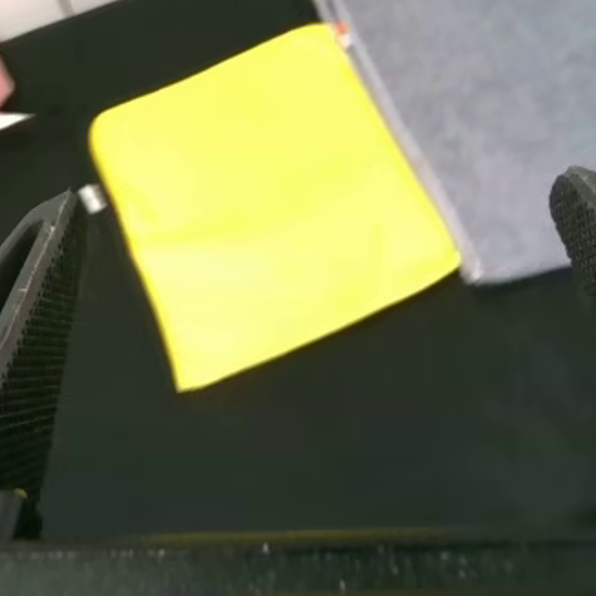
Q1. Is the breadth of the yellow towel at pixel (286,231) smaller than 11 centimetres?
A1. no

Q2. At what distance from the camera does the grey towel at pixel (549,57) appear? Write numbers in words.
A2. fifty-four centimetres

